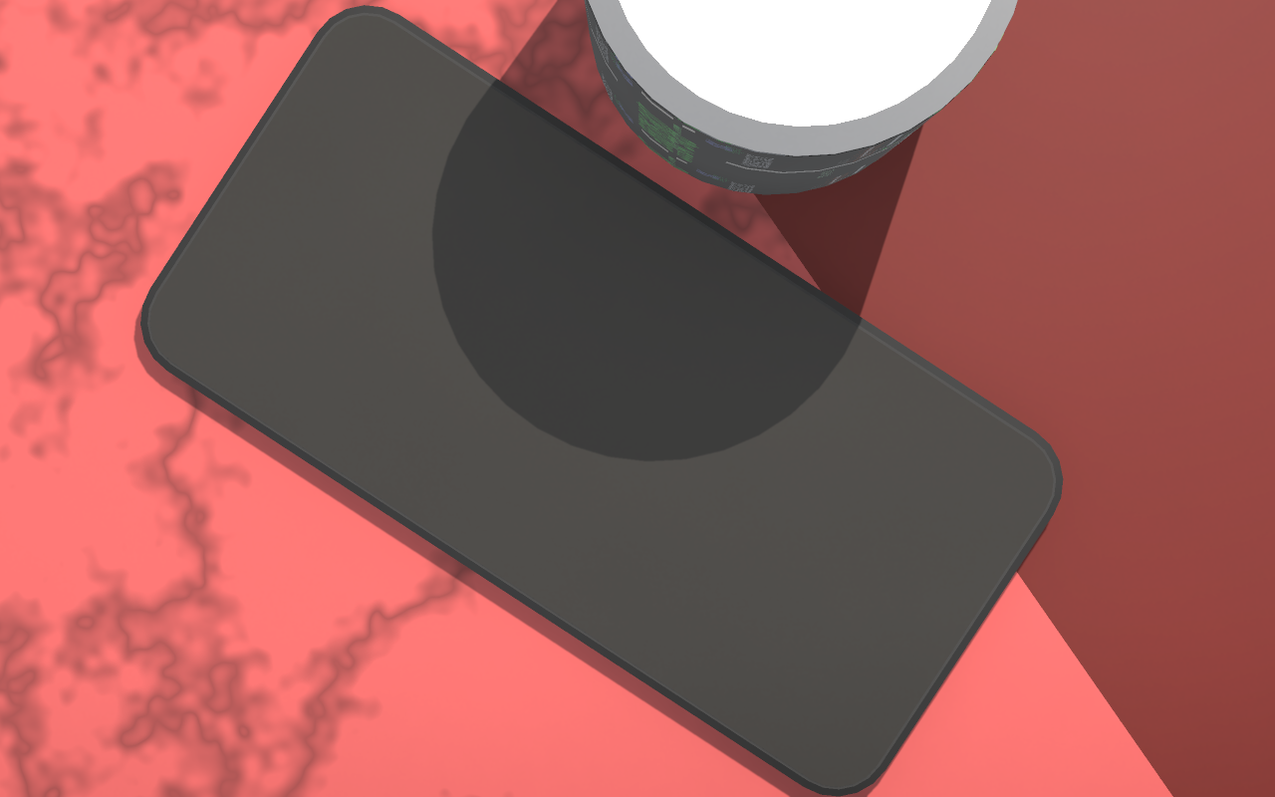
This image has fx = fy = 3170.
Point 204,219 is how far from the camera (millimeters)? Digits only.

573

Are the camera and the phone @ 601,400 separated by more than 400 mm? Answer yes or no.

Yes

Of point 527,539 and point 676,29, which sits deeper in the scene?

point 527,539

